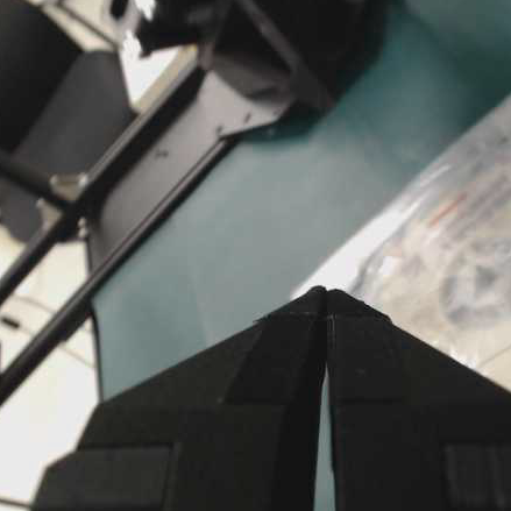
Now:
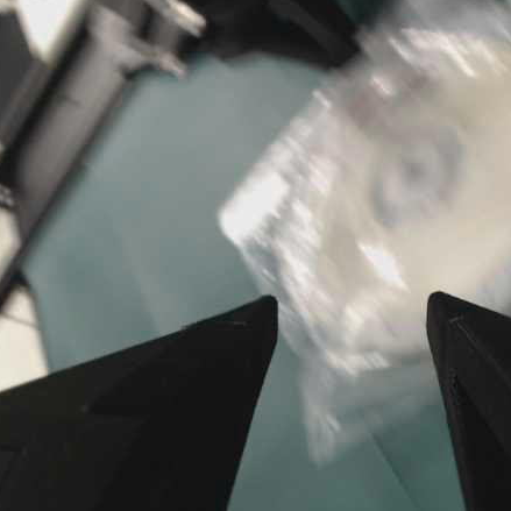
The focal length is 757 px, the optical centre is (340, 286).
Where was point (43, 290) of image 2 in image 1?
[107, 327]
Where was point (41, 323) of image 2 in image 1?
[103, 356]
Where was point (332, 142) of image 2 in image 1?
[412, 237]
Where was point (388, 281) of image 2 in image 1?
hidden
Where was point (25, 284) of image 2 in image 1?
[92, 320]
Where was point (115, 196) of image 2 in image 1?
[195, 250]
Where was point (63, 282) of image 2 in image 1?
[131, 322]
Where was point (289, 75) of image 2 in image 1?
[378, 169]
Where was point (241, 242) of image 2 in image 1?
hidden
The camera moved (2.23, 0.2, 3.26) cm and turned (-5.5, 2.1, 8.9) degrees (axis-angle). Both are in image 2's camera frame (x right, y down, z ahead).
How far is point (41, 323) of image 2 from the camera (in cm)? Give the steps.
Same point in image 1: (103, 356)
Lens distortion: small
Corrected for the turn = (103, 356) rotated by (5.5, -2.1, -8.9) degrees = (82, 322)
Parallax in x = 82 - 41 = 41 px
Pixels from centre = 82 - 340 = -258 px
Depth = (focal length * move right - pixels from centre * move ahead) / parallax = (757 * 2.23 - (-258) * 3.26) / 41 = (1688.11 - (-841.08)) / 41 = 2529.19 / 41 = 61.7 cm
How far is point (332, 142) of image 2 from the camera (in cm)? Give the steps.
Same point in image 1: (412, 237)
Lens distortion: small
Corrected for the turn = (412, 237) rotated by (5.5, -2.1, -8.9) degrees = (371, 155)
Parallax in x = 371 - 332 = 39 px
Pixels from centre = 371 - 340 = 31 px
Depth = (focal length * move right - pixels from centre * move ahead) / parallax = (757 * 2.23 - 31 * 3.26) / 39 = (1688.11 - 101.06) / 39 = 1587.05 / 39 = 40.7 cm
